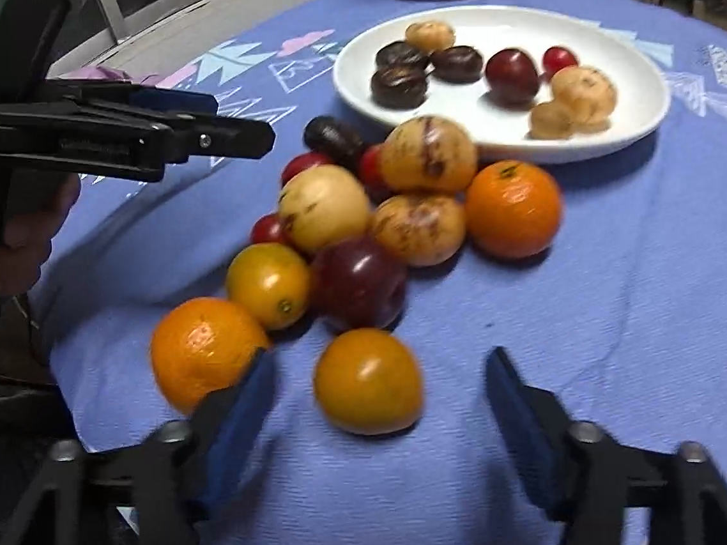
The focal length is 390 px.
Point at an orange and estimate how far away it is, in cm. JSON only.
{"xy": [369, 381], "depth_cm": 11.8}
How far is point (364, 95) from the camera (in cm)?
27.1
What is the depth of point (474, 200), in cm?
16.6
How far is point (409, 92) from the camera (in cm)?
25.4
